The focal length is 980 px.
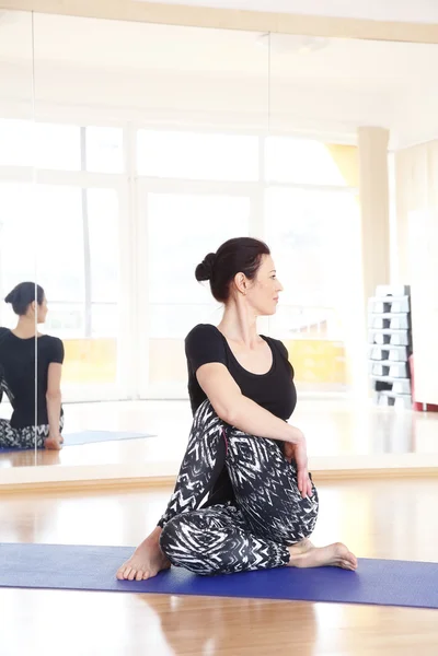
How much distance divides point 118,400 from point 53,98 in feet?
4.58

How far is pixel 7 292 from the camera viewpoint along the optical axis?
14.5ft

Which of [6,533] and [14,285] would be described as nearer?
[6,533]

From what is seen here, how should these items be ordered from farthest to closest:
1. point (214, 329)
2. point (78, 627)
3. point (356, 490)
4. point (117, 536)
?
point (356, 490)
point (117, 536)
point (214, 329)
point (78, 627)

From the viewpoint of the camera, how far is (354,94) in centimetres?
477

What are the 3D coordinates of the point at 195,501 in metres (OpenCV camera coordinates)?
(-0.07, 0.49, 2.79)

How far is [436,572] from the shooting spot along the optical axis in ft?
9.31

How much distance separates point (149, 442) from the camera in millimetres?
4613

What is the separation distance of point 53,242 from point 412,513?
1.97 meters

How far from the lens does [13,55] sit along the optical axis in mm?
4414

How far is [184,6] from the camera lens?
15.1 ft

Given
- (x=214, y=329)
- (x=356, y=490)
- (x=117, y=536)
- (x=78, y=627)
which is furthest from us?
(x=356, y=490)

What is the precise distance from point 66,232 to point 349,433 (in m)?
1.67

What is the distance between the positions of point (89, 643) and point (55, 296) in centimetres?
245

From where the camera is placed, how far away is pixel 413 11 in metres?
4.85

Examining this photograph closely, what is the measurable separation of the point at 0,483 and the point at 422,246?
91.2 inches

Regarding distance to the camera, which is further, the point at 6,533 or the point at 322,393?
the point at 322,393

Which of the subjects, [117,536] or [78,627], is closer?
[78,627]

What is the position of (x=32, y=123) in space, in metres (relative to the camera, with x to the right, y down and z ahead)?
(-0.84, -0.92, 4.40)

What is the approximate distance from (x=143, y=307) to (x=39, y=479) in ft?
3.00

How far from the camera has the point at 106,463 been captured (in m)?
4.42

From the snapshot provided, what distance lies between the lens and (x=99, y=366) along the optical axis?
4484 mm

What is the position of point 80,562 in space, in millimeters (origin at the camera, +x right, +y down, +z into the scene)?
(-414, 703, 2943)
